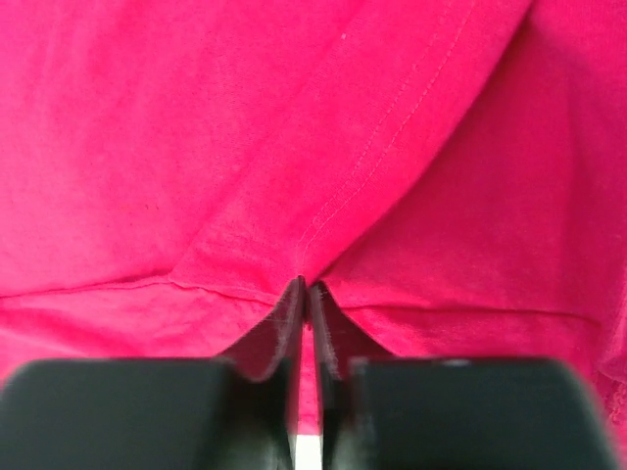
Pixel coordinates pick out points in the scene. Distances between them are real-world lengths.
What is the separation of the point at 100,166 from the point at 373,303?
0.529 ft

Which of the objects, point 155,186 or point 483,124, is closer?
point 483,124

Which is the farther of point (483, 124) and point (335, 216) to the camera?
point (335, 216)

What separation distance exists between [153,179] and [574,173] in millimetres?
178

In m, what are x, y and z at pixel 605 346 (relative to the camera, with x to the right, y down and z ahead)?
(0.096, 0.036, 0.123)

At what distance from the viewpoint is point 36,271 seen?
0.269 m

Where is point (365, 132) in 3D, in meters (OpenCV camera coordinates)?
(0.020, -0.038, 0.140)

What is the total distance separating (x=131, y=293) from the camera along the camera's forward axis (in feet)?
0.750

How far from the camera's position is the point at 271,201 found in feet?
0.534

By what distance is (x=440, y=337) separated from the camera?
0.493 feet

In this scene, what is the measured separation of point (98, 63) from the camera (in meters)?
0.182

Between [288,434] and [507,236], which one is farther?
[507,236]

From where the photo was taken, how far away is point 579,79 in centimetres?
10.8

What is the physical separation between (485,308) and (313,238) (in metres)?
0.071

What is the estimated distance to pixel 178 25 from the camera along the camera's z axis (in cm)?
15.7

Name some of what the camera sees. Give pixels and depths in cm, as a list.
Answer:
- red shirt (306, 250): 16.0 cm

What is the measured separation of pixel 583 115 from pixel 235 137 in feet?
0.407

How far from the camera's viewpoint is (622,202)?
109 mm
